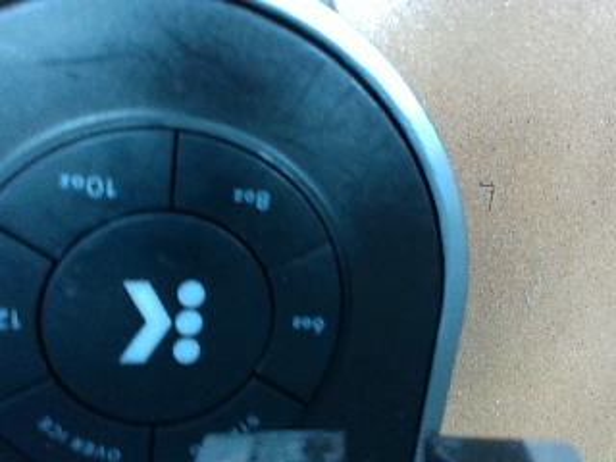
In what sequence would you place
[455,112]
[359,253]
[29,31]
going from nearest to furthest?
[29,31]
[359,253]
[455,112]

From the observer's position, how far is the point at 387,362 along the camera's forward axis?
0.119 metres

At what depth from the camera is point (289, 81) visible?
0.098 meters

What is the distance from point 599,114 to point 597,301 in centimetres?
16.4

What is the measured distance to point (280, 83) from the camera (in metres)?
0.098

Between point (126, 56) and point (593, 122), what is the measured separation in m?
0.461

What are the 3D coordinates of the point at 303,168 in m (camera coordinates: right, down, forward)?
(-0.003, -0.011, 0.103)

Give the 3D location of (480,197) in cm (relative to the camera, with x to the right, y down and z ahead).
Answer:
(12.8, -2.6, 46.5)

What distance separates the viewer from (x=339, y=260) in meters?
0.109

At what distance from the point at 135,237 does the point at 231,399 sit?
3.6 centimetres

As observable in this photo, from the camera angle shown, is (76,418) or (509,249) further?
(509,249)

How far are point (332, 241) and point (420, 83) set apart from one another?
34.5 centimetres

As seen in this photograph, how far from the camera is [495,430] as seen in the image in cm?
53.2

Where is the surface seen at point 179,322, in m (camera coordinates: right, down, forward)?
(-0.024, 0.016, 0.104)

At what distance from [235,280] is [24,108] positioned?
43 millimetres

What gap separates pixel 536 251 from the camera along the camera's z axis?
49.2 cm

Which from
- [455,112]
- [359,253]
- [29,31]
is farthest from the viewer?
[455,112]

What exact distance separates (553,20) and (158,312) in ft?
1.412

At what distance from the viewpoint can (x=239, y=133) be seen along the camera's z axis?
9.8cm

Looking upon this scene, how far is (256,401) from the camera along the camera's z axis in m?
0.112

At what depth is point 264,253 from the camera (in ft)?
0.343

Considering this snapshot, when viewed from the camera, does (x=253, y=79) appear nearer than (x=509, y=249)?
Yes

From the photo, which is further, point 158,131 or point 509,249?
point 509,249
